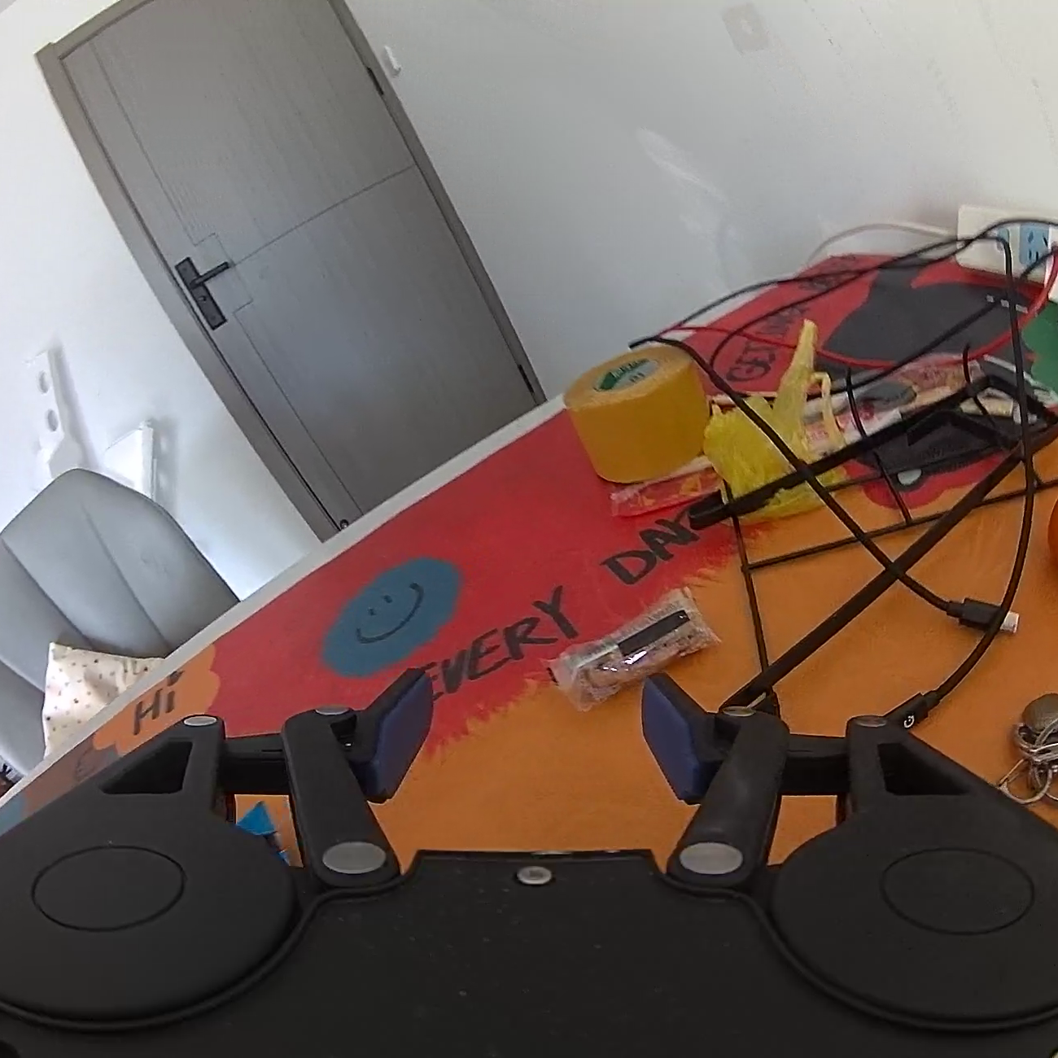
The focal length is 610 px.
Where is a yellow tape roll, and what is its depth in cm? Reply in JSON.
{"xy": [636, 409], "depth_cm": 31.6}
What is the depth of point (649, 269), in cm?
95.6
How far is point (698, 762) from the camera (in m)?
0.087
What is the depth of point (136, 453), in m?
1.444
